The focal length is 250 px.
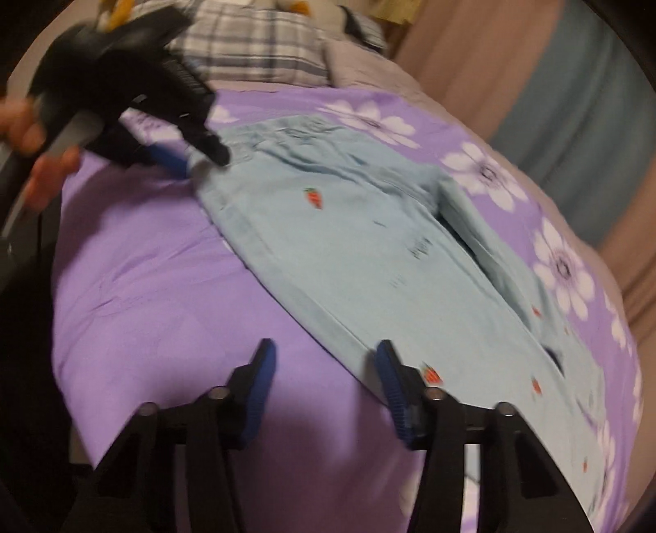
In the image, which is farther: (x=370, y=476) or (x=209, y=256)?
(x=209, y=256)

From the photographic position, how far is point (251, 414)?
0.07 metres

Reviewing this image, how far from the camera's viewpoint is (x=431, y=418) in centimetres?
7.0

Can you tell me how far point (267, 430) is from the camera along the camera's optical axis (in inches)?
4.06

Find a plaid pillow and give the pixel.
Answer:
[254, 53]

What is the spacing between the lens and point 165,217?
0.15 metres

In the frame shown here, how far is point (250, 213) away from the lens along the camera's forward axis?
0.577ft

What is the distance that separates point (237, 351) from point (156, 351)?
1.76 inches

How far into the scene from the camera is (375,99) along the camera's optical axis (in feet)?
2.02

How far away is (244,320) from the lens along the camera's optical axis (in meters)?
0.14

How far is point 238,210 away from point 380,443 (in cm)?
17.8

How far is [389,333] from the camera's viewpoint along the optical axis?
0.16 metres

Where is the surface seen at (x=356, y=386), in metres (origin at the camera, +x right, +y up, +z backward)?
(0.015, -0.057, -0.132)

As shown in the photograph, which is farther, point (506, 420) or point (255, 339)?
point (255, 339)

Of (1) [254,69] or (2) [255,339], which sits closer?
(2) [255,339]

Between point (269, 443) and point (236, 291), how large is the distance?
0.09 metres

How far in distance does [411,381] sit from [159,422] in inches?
3.69

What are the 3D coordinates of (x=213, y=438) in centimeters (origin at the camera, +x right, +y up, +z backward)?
(-3.3, -4.5, -5.7)
